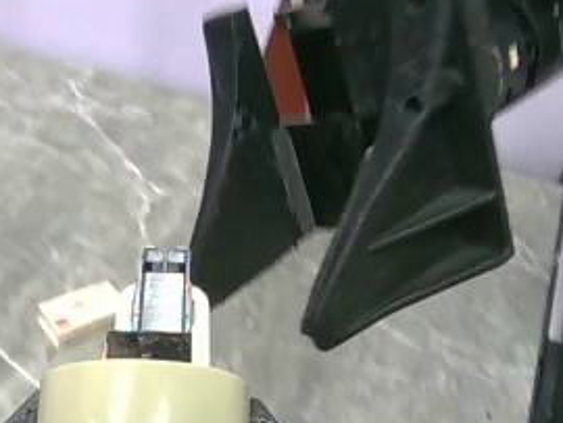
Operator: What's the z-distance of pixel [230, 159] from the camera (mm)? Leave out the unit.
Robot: 326
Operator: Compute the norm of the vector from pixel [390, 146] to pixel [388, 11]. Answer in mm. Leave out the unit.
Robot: 44
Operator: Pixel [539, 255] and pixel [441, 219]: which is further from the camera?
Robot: pixel [539, 255]
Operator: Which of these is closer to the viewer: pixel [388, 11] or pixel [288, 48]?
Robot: pixel [388, 11]
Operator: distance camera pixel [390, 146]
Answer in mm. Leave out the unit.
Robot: 267
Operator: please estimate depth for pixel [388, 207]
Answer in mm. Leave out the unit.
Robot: 270
